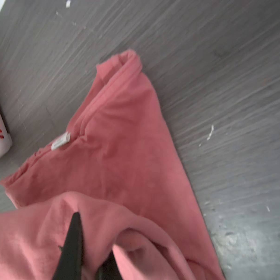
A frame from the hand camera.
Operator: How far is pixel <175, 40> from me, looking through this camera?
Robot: 15cm
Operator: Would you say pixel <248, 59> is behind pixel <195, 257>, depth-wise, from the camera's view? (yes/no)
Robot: no
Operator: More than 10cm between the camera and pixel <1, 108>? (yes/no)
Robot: yes
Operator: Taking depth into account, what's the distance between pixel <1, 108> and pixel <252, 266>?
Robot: 39cm
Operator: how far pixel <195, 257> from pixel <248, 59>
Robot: 16cm
